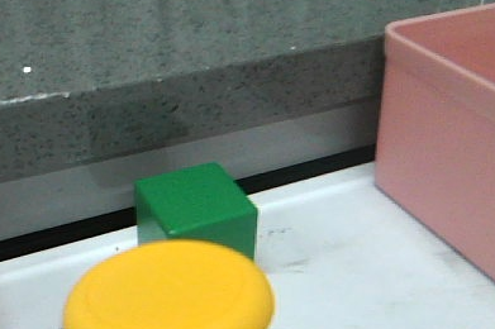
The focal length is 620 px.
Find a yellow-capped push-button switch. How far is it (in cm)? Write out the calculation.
Location: (170, 309)
Opposite edges: (67, 302), (269, 318)
Size in pixels = sqrt((269 - 67)^2 + (318 - 302)^2) = 203 px
Physical size ≈ 3.5 cm
Distance from the camera = focal length * physical size / size in pixels = 620 * 3.5 / 203 = 10.7 cm
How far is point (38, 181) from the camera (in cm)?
32.5
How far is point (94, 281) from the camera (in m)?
0.112
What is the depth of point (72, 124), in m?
0.313
